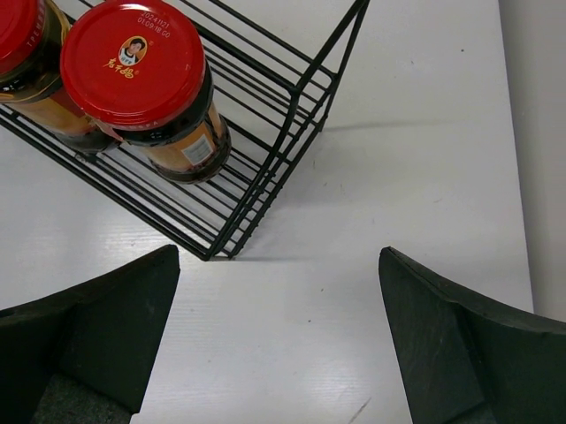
[request] Is the surface at (53,167) more than 81 cm from where the picture was taken?
[reply] no
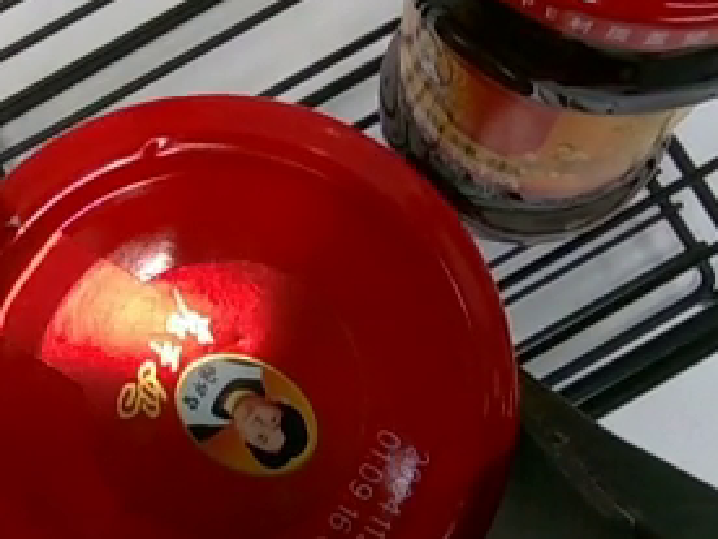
[request] Is the surface at (545,272) more than 54 cm from where the picture was taken?
[reply] no
